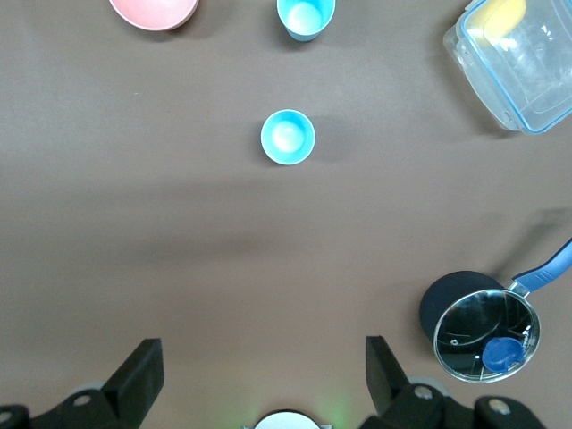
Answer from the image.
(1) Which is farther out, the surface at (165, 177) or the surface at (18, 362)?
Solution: The surface at (18, 362)
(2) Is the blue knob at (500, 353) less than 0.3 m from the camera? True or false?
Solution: False
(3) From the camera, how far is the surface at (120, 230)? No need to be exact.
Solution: 0.61 m
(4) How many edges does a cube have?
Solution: Twelve edges
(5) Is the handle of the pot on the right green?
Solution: No, it's blue.
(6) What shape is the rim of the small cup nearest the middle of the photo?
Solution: Its rim is round.
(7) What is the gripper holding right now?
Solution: The gripper isn't holding anything.
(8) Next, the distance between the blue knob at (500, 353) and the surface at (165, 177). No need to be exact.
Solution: 0.62 m
